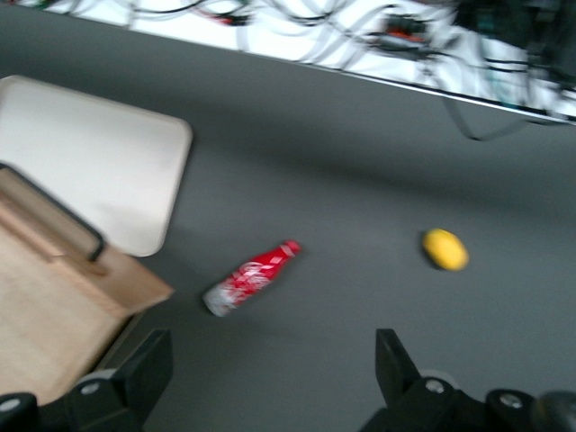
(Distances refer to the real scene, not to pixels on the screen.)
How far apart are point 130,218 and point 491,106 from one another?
0.73 meters

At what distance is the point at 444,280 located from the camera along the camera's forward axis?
2.186ft

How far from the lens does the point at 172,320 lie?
0.66 meters

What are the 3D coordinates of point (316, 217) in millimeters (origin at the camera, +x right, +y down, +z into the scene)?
(46, 2, 664)

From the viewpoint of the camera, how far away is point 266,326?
0.66 metres

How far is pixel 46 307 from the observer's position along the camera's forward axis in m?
0.34

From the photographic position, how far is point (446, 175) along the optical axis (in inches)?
26.39

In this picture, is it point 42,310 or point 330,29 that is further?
point 330,29

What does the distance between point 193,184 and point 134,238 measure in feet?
0.49

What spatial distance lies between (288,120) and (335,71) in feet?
0.43

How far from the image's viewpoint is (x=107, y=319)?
1.116 ft

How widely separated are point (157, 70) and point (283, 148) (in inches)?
11.19

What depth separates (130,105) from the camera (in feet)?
2.16

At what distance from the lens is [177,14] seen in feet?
2.16

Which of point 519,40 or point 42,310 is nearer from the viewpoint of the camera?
point 42,310

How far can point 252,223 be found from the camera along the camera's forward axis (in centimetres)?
66.1

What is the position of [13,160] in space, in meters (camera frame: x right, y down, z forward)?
(-0.528, -0.106, 0.649)

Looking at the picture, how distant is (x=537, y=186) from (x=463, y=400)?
0.73 metres

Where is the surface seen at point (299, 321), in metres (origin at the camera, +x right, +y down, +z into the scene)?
(0.013, 0.200, 0.659)

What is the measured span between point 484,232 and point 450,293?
13.7 cm
